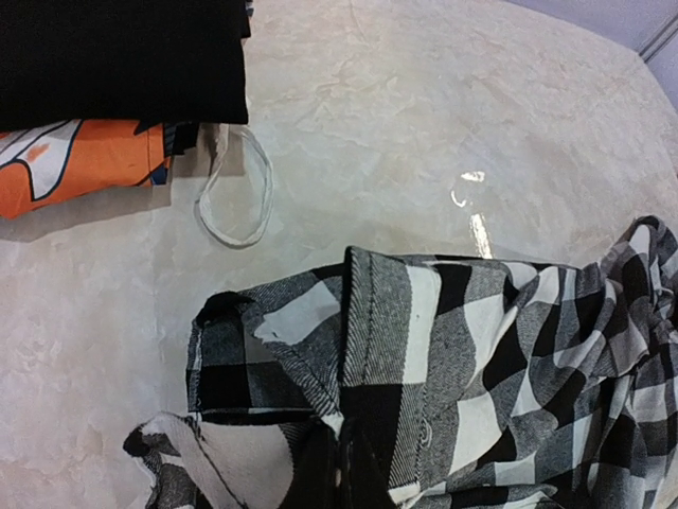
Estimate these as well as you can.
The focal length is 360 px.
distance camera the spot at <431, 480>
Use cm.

12.3

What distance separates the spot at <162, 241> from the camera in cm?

21.7

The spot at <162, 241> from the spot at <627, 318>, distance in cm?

33.7

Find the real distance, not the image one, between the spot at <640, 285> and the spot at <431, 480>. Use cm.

22.5

